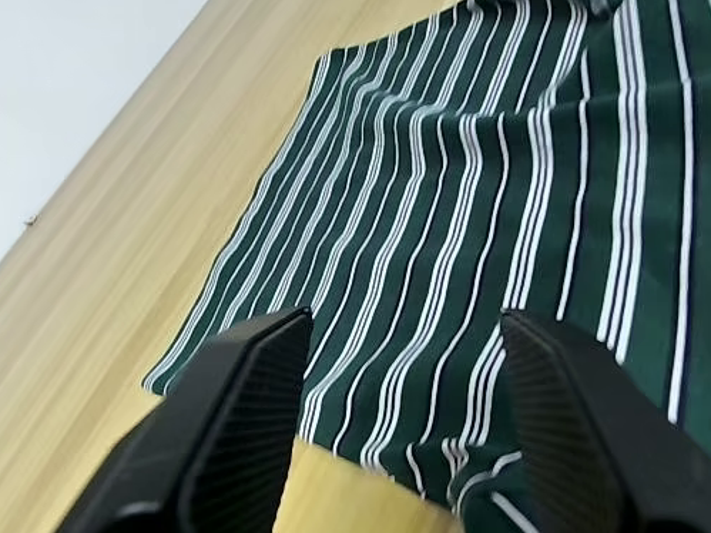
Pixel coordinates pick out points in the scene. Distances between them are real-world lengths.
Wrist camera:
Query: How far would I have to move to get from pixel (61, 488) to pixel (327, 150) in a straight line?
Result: 0.268 m
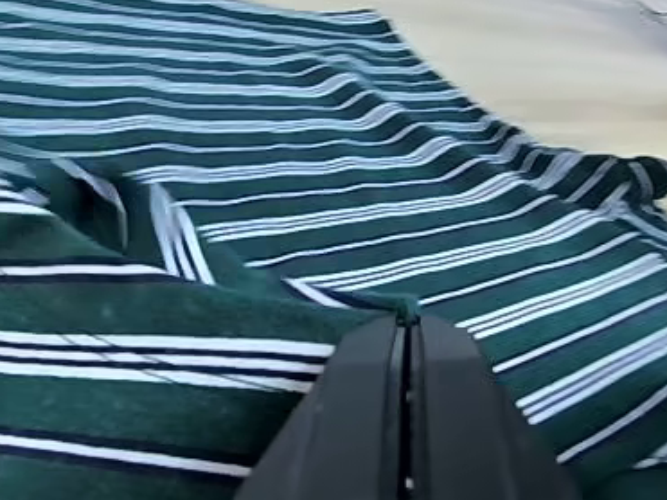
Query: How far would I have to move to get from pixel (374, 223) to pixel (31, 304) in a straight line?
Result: 0.124 m
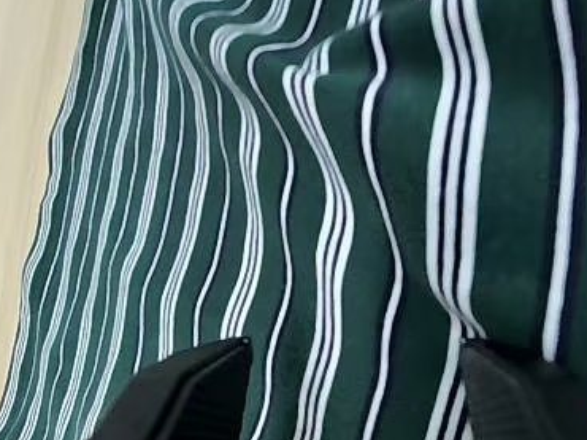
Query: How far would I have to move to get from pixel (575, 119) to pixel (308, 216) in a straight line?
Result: 0.064 m
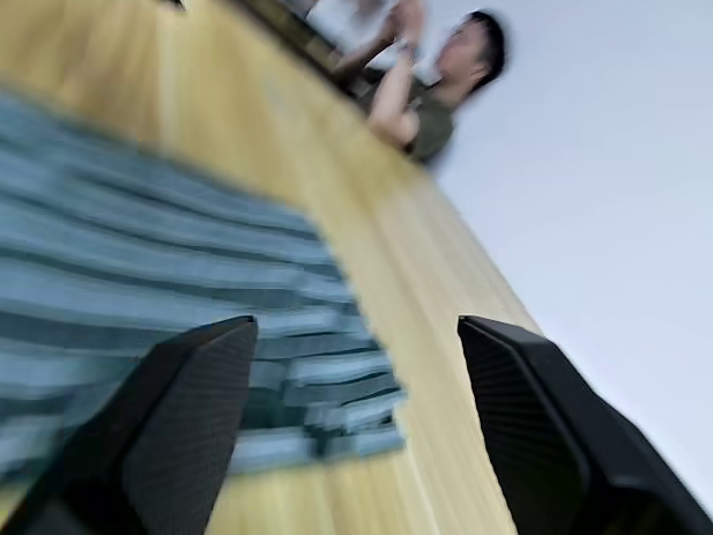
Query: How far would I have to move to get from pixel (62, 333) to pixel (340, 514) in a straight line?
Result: 0.155 m
